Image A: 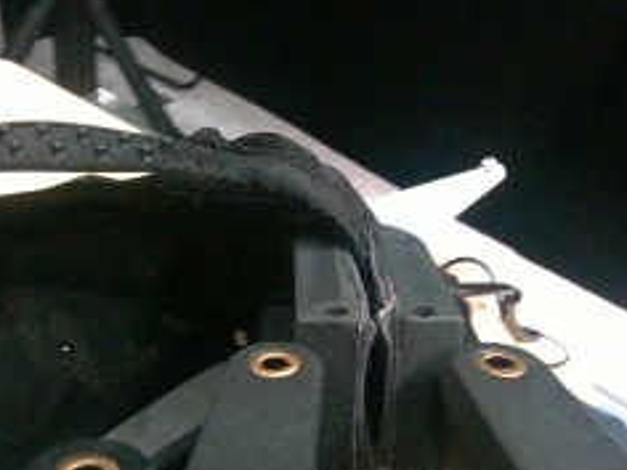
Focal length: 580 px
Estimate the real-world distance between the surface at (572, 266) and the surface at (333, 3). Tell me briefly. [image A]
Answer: Estimated: 73 cm.
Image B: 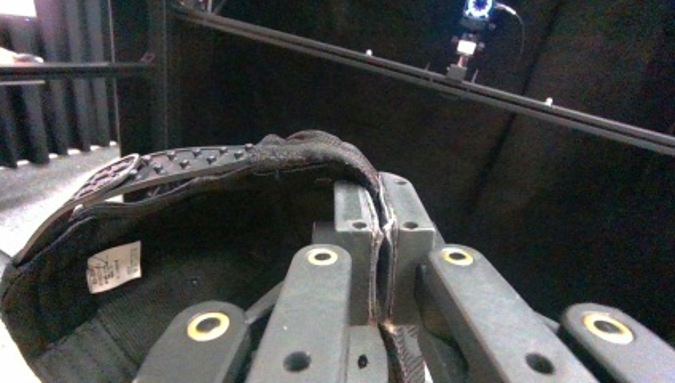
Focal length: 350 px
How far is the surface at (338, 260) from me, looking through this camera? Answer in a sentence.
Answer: The camera is 7 cm from the surface at (338, 260).
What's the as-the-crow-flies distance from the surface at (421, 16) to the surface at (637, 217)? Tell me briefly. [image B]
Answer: 82 cm or so.
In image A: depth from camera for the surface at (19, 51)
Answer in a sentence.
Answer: I'd say 135 cm.
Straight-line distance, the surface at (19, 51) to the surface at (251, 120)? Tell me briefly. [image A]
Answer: Somewhere around 56 cm.
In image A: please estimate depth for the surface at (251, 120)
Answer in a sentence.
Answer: The surface at (251, 120) sits about 142 cm away.
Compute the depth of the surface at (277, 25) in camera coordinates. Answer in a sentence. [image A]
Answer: The camera is 129 cm from the surface at (277, 25).
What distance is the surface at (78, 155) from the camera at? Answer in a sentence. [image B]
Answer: Its depth is about 213 cm.
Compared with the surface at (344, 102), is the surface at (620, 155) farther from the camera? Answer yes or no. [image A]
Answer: no
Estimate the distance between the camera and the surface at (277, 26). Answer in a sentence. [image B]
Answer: It's 117 cm away.
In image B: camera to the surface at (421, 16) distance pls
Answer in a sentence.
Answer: Its depth is about 100 cm.
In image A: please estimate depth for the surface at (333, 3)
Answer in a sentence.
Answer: The camera is 119 cm from the surface at (333, 3).
